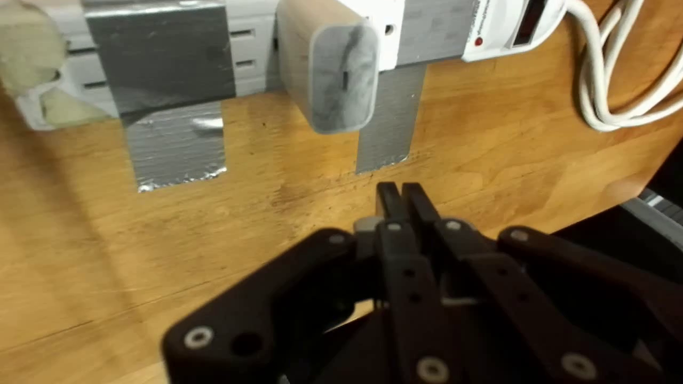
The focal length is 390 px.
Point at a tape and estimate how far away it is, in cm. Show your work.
Position in the image: (162, 39)
Edges: (112, 95), (233, 71)
Size in the image = sqrt((233 - 112)**2 + (95 - 71)**2) = 123 px
Physical size ~ 4.6 cm
Depth = focal length * physical size / size in the image = 390 * 4.6 / 123 = 14.6 cm
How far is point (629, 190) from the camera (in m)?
0.612
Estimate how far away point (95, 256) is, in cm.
21.6
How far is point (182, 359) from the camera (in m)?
0.075
